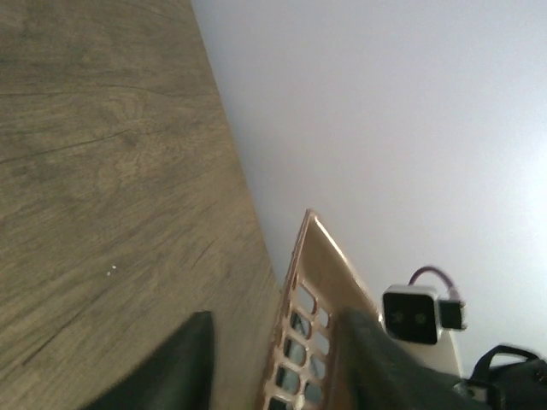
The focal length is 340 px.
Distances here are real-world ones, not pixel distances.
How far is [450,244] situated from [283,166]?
336 mm

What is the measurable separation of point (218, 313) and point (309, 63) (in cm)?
40.4

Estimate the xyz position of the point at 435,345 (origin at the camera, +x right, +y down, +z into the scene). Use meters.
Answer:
(0.124, 0.108, 0.259)

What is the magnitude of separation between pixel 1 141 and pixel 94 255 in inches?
3.86

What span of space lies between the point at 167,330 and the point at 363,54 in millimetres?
472

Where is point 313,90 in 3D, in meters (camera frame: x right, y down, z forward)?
(0.060, -0.193, 0.551)

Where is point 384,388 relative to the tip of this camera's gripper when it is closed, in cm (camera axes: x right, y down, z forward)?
(1.9, -0.2, -3.5)

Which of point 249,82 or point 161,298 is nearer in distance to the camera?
point 161,298

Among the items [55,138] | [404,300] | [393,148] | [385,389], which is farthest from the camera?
[393,148]

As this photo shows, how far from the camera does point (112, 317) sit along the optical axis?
261 mm

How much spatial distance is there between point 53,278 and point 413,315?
26.4 cm

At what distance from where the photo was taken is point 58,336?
21.7 cm

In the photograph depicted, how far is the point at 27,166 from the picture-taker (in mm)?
217

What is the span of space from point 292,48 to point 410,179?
11.57 inches

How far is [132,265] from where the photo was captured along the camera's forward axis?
11.48 inches

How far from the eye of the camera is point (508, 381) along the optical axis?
28.3 cm

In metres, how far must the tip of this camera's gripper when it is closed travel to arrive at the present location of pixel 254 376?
0.443

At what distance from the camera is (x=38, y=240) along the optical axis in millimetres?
216

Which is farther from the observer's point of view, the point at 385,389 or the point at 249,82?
the point at 249,82

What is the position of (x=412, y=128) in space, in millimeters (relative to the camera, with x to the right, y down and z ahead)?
(220, -129, 543)

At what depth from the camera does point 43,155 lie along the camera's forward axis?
0.750ft

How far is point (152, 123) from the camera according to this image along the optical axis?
35.5cm

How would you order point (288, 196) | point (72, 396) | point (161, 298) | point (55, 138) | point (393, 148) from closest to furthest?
point (72, 396) → point (55, 138) → point (161, 298) → point (393, 148) → point (288, 196)

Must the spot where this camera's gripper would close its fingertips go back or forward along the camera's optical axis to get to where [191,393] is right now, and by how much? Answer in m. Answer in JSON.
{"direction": "back", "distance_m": 0.022}

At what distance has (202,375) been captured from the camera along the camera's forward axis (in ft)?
0.260

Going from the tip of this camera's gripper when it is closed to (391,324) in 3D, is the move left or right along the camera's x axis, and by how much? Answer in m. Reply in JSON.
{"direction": "right", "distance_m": 0.093}

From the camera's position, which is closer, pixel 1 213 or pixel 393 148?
pixel 1 213
